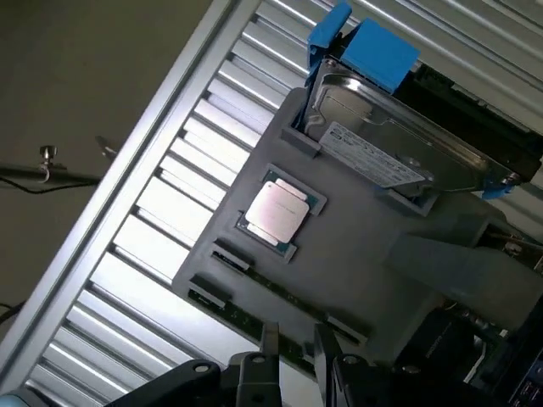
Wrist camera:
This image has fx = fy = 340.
- farther of the surface at x=115, y=97 and the grey holder at x=355, y=280: the surface at x=115, y=97
- which farther the surface at x=356, y=62 vs the surface at x=335, y=319: the surface at x=335, y=319
- the surface at x=512, y=236 range from camera: 23 cm
- the surface at x=126, y=62 vs the surface at x=283, y=362 farther: the surface at x=126, y=62
